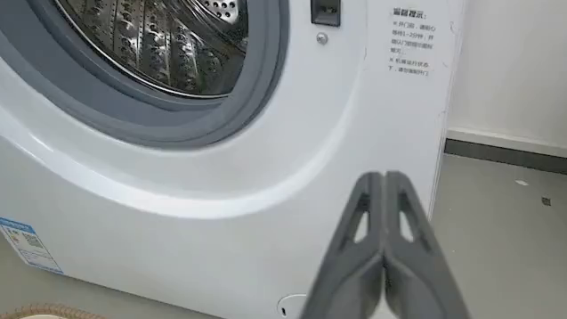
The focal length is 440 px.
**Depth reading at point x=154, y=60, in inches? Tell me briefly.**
About 22.1 in.

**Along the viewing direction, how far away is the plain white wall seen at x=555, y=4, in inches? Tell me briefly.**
Roughly 26.8 in from the viewpoint.

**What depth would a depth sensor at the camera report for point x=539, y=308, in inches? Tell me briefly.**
24.4 in.

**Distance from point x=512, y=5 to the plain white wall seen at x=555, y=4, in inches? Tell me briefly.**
It's about 2.9 in.

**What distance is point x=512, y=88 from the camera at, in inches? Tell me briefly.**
Roughly 31.6 in.

